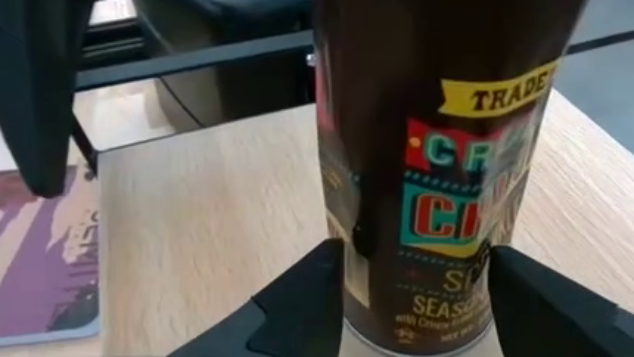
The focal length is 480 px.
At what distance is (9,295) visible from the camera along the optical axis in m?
0.33

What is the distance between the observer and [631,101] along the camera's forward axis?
166.9cm

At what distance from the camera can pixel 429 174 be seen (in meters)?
0.08

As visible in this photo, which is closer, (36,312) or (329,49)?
(329,49)

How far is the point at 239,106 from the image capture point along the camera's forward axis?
1.038 feet

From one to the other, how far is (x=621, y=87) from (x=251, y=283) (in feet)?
6.69

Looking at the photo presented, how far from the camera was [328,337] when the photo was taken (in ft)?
0.27

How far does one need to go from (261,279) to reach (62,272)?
0.24 m

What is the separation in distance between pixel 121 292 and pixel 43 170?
4.5cm

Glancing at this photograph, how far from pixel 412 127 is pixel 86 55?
0.53 metres

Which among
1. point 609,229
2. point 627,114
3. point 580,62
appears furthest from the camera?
point 580,62

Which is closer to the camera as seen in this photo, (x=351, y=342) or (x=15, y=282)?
(x=351, y=342)

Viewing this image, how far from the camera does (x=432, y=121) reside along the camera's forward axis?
7.6cm

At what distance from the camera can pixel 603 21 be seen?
2119 mm

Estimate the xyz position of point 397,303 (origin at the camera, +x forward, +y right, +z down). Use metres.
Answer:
(0.110, 0.019, 0.029)

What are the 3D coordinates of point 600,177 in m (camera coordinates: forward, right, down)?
(0.168, 0.107, 0.000)

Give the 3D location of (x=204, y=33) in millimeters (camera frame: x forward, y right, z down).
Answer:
(299, -67, -88)

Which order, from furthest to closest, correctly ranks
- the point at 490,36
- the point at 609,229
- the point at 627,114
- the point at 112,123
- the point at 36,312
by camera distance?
the point at 627,114 → the point at 112,123 → the point at 36,312 → the point at 609,229 → the point at 490,36

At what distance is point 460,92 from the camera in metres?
0.07

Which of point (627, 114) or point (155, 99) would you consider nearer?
point (155, 99)

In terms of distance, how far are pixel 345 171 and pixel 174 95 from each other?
36.9 cm

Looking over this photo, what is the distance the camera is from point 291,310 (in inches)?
2.83

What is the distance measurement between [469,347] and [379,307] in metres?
0.03
